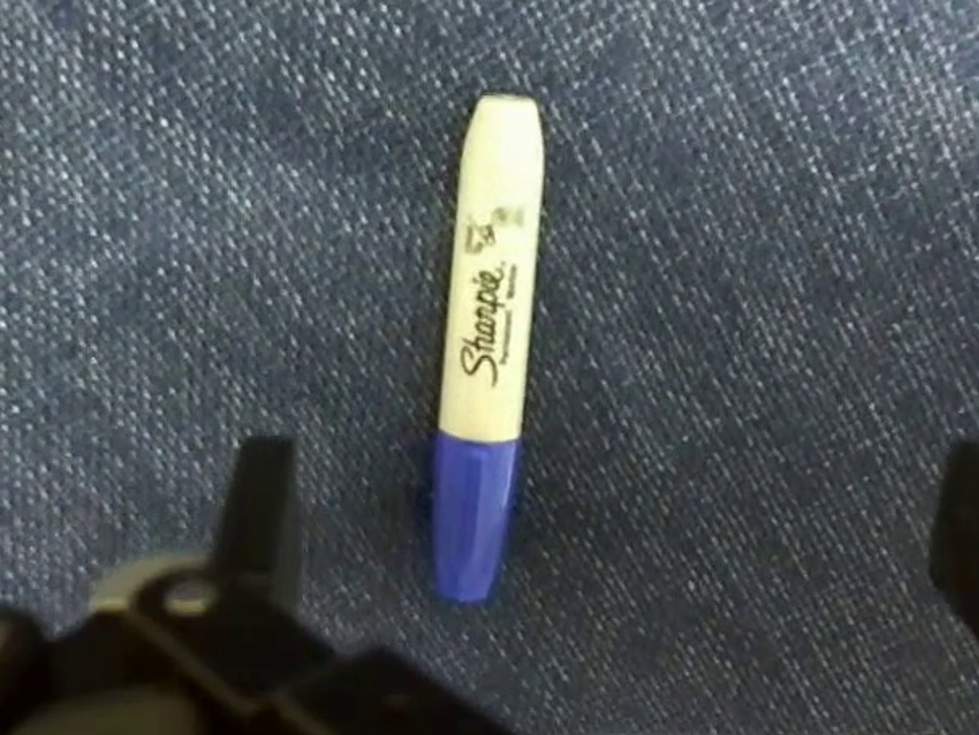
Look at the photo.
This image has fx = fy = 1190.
Tell me how far into the scene the marker located at (x=505, y=144) sits, measured from the camera. A rough figure will do.

278 millimetres

Jaw opening for the marker located at (x=505, y=144)? A rough figure will do.

20 millimetres

What's the end-to-end length of the marker located at (x=505, y=144)? A rough figure will do.

135 millimetres

